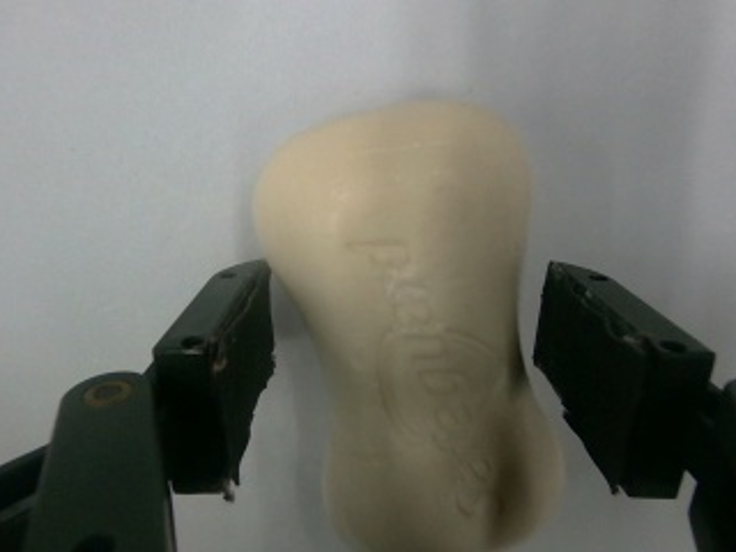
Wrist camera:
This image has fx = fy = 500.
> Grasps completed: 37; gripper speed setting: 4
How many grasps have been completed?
37 grasps
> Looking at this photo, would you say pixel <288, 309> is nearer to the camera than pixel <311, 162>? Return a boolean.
false
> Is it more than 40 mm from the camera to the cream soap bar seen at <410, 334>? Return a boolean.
true
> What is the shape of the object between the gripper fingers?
Like an hourglass, with rounded ends
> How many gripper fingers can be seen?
There are two gripper fingers in view.
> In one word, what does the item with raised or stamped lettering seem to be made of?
Soap
